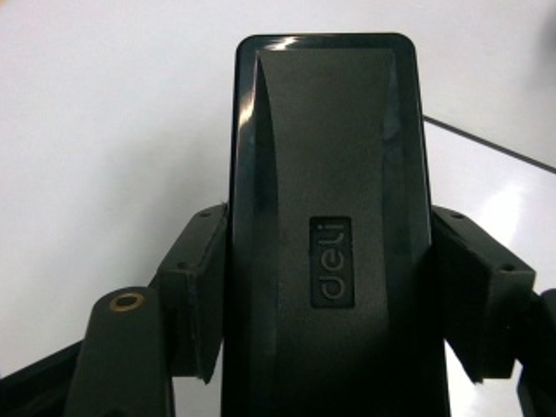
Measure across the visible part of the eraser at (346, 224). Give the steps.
Real size ≈ 4.3 cm
Edges: (230, 226), (429, 223)
Size in pixels = √((429 - 230)² + (226 - 223)²) = 199 px
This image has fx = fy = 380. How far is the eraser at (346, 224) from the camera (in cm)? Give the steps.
Distance = focal length · real size / size in pixels = 380 · 4.3 / 199 = 8.2 cm
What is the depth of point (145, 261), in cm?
18.0
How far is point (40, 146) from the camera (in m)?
0.202
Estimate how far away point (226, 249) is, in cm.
8.2
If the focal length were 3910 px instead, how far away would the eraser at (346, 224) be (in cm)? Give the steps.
Distance = focal length · real size / size in pixels = 3910 · 4.3 / 199 = 84.5 cm
